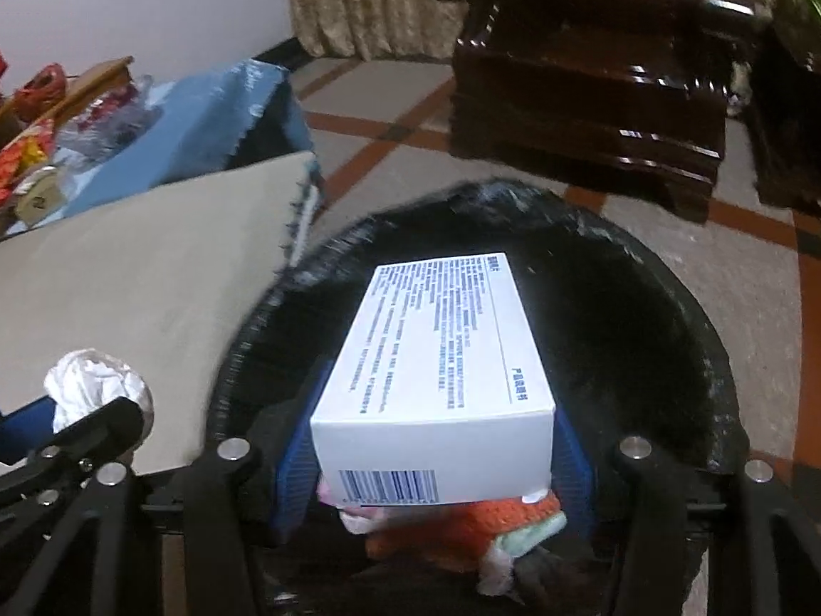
### Looking at the picture, what's the actual width of the white printed box?
5.3 centimetres

### In this picture, how far from the camera is the orange-red scrap?
27.7 centimetres

### What's the length of the vector from the white printed box located at (441, 379) to the orange-red scrap located at (469, 532)?
25.1 centimetres

